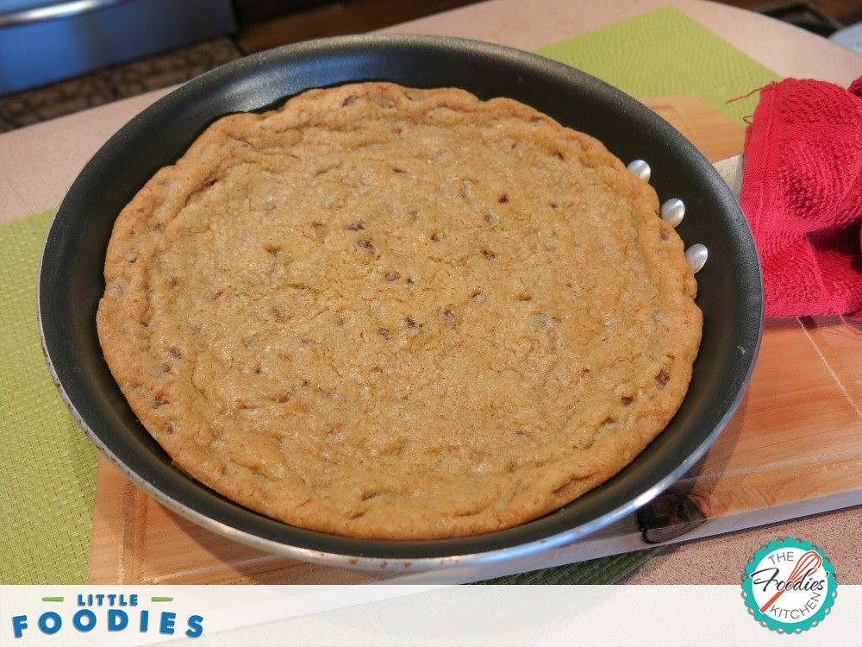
Question: The golden brown cookie width, in centimetres?
Answer: Approximately 25.1 centimeters.

